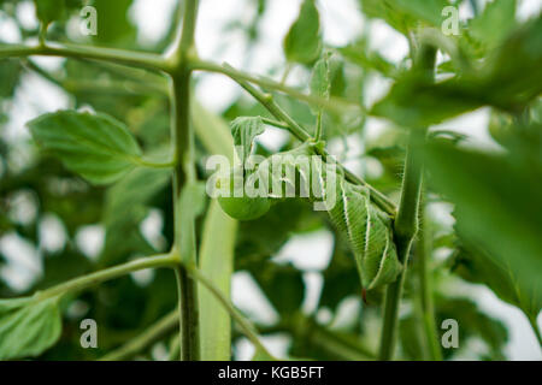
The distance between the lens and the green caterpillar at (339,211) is 34.9 cm.
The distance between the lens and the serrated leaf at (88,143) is 41.3 cm.
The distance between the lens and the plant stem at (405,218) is 35.2 cm.
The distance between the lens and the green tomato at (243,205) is 32.9 cm.
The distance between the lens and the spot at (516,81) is 23.3 cm.
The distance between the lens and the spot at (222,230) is 50.1 cm.
